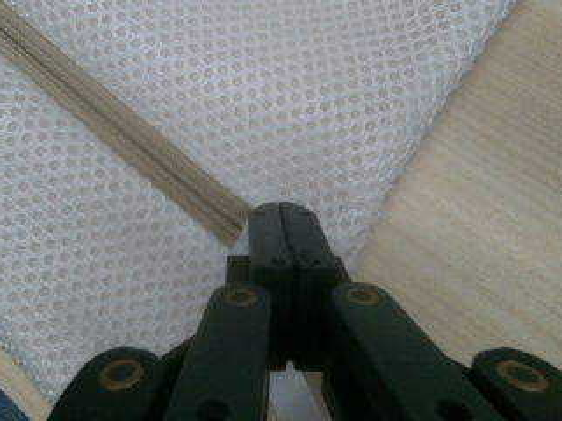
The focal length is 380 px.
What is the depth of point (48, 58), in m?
0.13
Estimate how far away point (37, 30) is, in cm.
13.3
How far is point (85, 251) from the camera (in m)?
0.10
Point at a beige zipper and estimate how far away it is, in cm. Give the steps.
Location: (123, 130)
Edges: (86, 123), (109, 95)
Apparent size = √((109 − 86)² + (123 − 95)²) = 36 px
True size ≈ 1.2 cm
Distance from the camera = focal length × true size ÷ apparent size = 380 × 1.2 ÷ 36 = 12.7 cm
